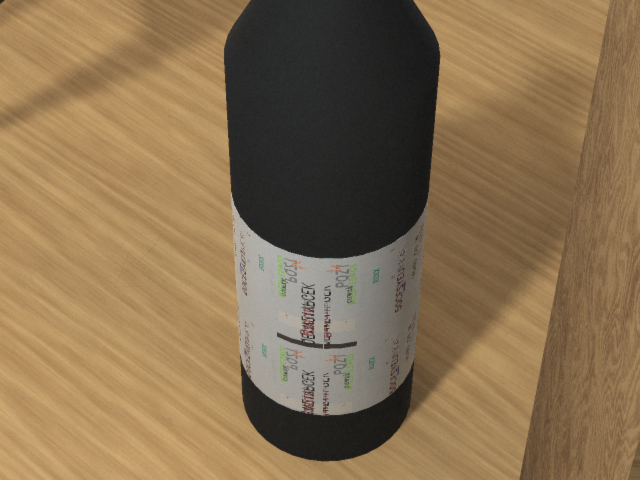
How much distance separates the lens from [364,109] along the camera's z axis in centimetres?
58.9

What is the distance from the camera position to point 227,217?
87.3 centimetres

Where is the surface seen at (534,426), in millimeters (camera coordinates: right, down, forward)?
(91, 79, 644)

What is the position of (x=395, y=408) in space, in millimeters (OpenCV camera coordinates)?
(38, 84, 757)

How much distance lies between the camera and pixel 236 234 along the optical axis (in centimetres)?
68.1

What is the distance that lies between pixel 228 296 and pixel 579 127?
0.25 m

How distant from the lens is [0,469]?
2.490 ft

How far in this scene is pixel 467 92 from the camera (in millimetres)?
944

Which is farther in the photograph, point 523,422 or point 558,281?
point 523,422

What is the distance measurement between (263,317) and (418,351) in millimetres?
140

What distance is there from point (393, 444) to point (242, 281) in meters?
0.13

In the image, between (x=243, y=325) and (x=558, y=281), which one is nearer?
(x=558, y=281)

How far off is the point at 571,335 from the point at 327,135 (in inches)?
5.12

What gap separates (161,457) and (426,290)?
0.18 metres

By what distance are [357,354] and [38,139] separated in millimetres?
305

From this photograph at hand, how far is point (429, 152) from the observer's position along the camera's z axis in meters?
0.64

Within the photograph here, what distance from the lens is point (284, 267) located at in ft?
2.16

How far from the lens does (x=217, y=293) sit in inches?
32.89

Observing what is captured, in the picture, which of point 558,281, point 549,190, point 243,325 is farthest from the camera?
point 549,190

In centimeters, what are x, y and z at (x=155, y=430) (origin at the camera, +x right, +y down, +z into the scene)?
(-8.4, 9.7, 77.5)

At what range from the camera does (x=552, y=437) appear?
0.56 metres

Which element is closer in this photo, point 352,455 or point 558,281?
point 558,281

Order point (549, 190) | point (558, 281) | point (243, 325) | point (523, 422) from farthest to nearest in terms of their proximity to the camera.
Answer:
point (549, 190) → point (523, 422) → point (243, 325) → point (558, 281)
